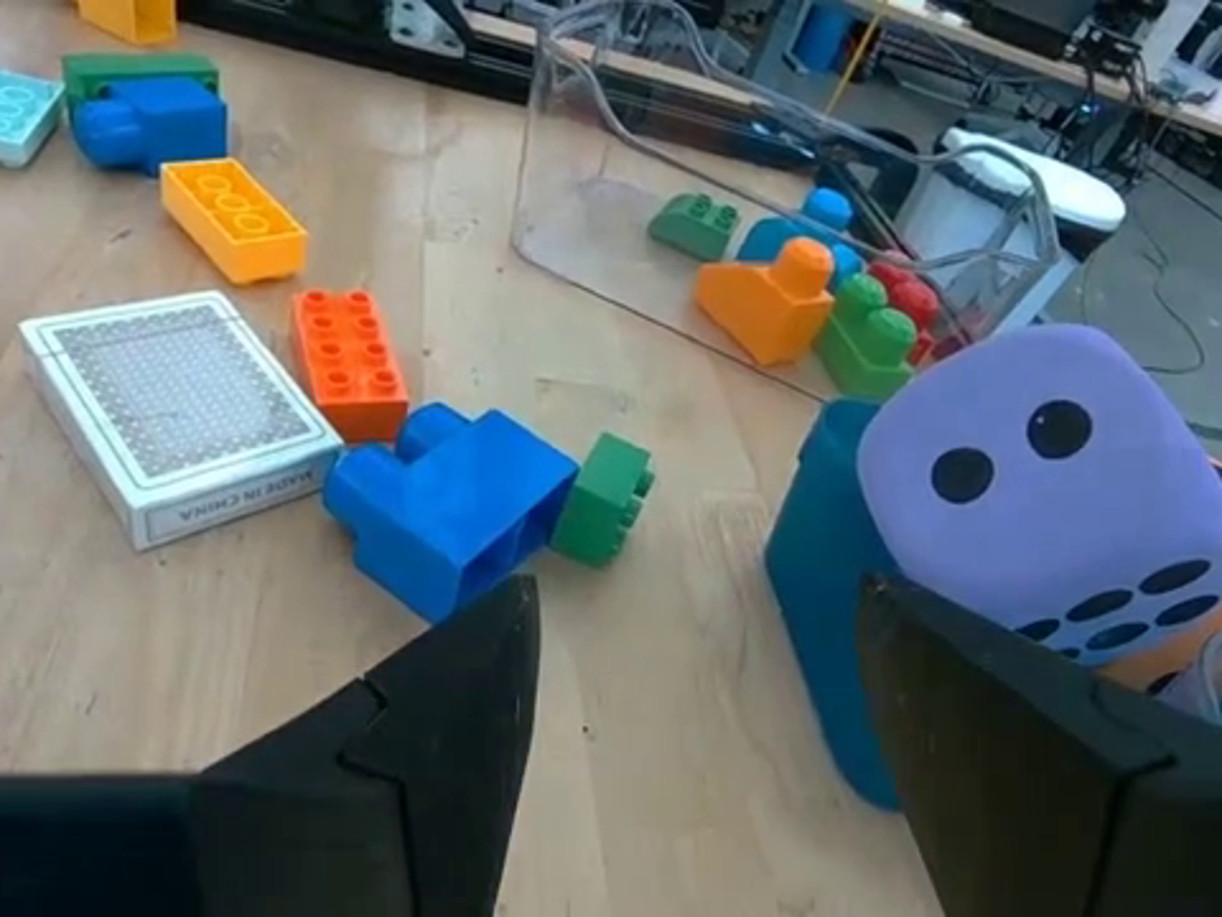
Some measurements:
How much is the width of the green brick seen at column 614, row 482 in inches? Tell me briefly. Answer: 0.9 inches or so.
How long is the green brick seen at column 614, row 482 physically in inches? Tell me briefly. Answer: Somewhere around 1.8 inches.
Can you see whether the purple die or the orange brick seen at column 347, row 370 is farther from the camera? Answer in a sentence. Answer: The more distant is the orange brick.
